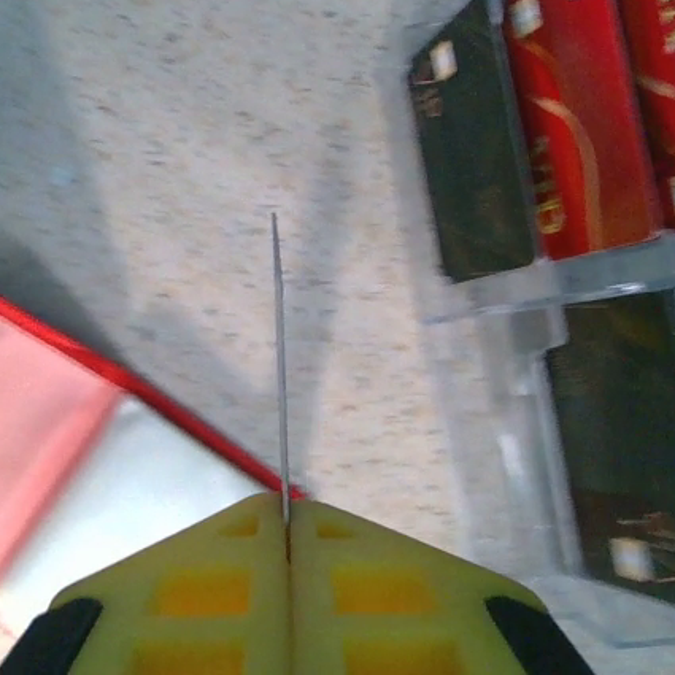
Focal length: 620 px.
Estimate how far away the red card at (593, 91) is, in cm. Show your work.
True span ≈ 3.3 cm
Edges: (522, 106), (633, 84)
Span in pixels = √((633 − 522)² + (106 − 84)²) = 113 px
Distance from the camera = focal length × true span ÷ span in pixels = 620 × 3.3 ÷ 113 = 18.1 cm
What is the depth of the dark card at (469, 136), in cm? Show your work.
True span ≈ 8.4 cm
Edges: (449, 24), (495, 272)
Span in pixels = √((495 − 449)² + (272 − 24)²) = 252 px
Distance from the camera = focal length × true span ÷ span in pixels = 620 × 8.4 ÷ 252 = 20.7 cm
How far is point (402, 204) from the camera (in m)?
0.236
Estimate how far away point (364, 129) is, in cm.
23.9
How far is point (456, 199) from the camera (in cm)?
21.5
